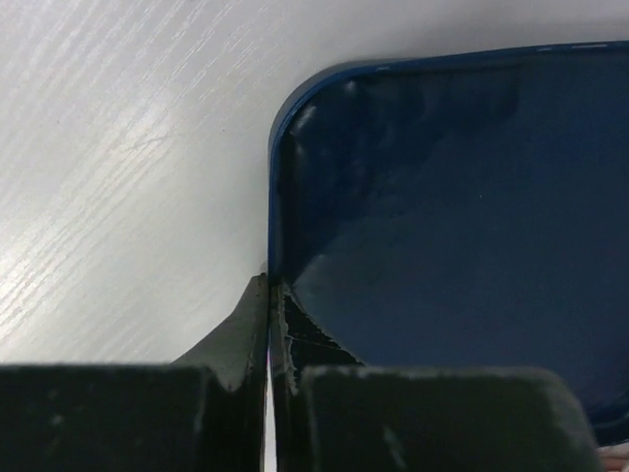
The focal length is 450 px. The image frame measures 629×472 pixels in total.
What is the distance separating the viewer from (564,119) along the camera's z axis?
134 millimetres

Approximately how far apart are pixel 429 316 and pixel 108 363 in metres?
0.124

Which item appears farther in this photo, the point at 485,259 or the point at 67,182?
the point at 485,259

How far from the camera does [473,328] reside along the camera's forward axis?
7.10 inches

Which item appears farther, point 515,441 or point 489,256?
point 489,256

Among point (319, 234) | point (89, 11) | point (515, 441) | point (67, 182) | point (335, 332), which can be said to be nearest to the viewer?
point (515, 441)

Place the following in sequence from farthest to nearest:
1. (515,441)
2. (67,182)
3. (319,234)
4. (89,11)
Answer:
1. (319,234)
2. (67,182)
3. (89,11)
4. (515,441)

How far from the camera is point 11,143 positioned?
114 mm

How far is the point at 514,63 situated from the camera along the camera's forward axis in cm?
12.3

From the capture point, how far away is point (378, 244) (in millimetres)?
150

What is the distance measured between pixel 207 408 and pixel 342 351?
5.3 centimetres

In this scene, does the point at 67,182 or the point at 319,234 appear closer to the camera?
the point at 67,182

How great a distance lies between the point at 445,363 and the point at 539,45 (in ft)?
0.403

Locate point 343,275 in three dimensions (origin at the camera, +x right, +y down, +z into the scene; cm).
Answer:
(1.0, 1.4, 15.6)

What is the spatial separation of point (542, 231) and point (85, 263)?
6.01 inches

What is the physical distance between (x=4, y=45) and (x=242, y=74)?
5.8 centimetres

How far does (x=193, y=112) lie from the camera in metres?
0.118

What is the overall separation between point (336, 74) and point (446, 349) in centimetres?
12.1

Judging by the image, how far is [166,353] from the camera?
16.8 centimetres

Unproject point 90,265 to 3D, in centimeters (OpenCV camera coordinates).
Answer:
(-7.4, 1.0, 14.0)

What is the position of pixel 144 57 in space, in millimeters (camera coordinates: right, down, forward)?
(-43, -45, 108)

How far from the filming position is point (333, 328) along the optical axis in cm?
17.0

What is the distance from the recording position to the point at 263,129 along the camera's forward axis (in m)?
0.124
